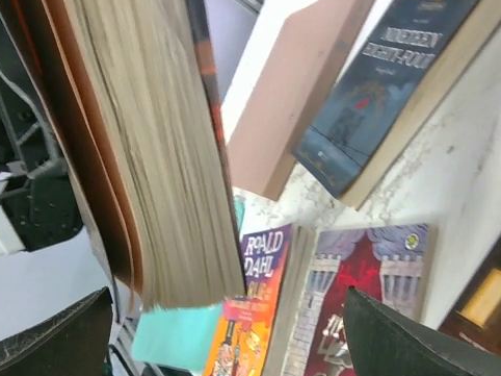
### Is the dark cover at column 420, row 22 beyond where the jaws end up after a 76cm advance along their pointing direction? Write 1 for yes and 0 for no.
0

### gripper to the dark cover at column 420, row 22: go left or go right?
Right.

